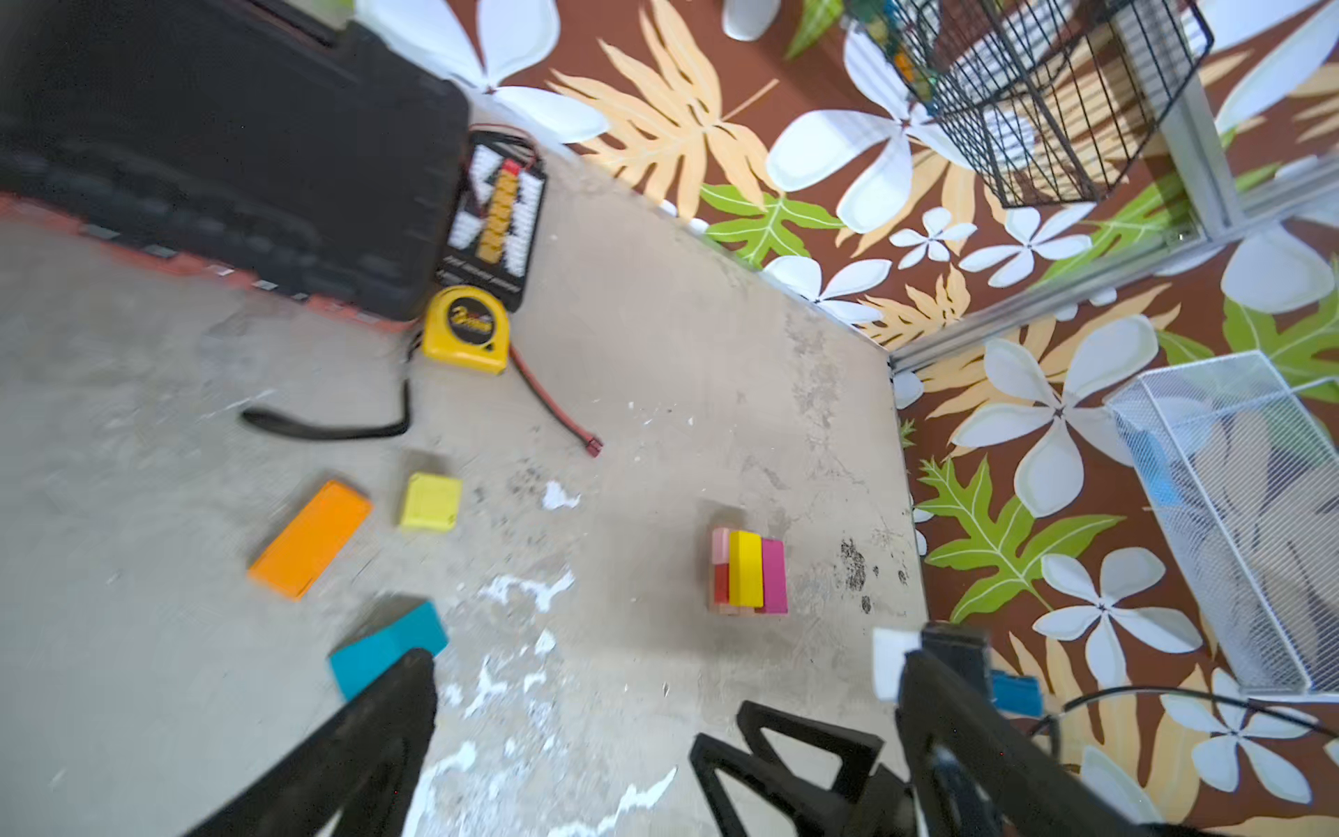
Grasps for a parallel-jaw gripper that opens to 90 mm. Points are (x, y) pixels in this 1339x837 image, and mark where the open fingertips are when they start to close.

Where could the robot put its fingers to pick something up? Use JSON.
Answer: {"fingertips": [[377, 608], [401, 670]]}

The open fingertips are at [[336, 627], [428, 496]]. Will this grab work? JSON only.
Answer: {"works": false, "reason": "misses"}

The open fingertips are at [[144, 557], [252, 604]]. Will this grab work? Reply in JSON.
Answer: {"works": false, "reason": "misses"}

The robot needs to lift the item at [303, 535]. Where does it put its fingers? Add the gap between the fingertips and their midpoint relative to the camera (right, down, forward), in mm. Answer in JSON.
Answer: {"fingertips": [[271, 514], [354, 564]], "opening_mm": 50, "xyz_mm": [-204, 69, 273]}

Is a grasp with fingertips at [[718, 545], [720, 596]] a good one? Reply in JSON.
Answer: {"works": false, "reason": "too_narrow"}

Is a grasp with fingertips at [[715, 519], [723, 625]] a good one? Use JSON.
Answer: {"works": true}

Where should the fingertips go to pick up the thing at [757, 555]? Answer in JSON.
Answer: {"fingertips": [[728, 525], [747, 628]]}

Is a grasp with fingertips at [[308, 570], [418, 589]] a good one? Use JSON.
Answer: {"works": false, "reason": "misses"}

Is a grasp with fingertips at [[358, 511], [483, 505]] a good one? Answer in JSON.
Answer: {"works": true}

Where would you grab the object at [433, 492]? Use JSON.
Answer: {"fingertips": [[381, 502], [464, 513]]}

